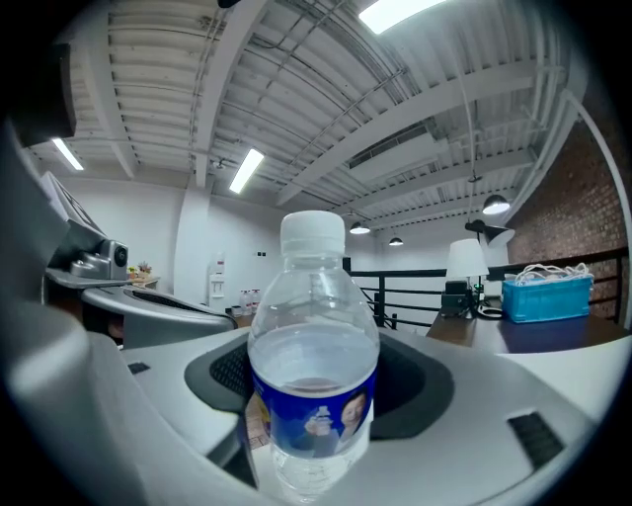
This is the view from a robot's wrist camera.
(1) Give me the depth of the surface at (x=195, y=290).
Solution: Approx. 91.2in
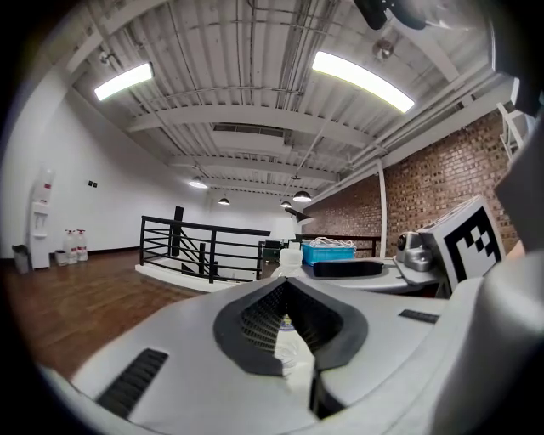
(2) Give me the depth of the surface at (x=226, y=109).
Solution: Approx. 61.4in
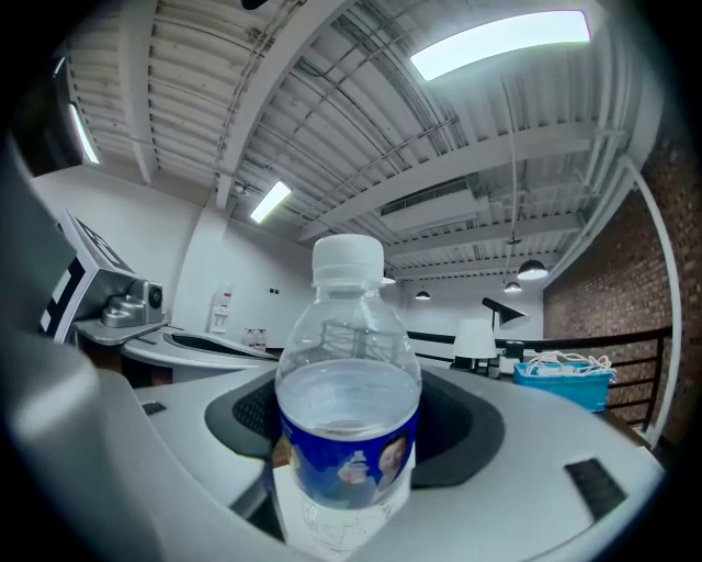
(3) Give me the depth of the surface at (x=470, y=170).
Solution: Approx. 51.0in
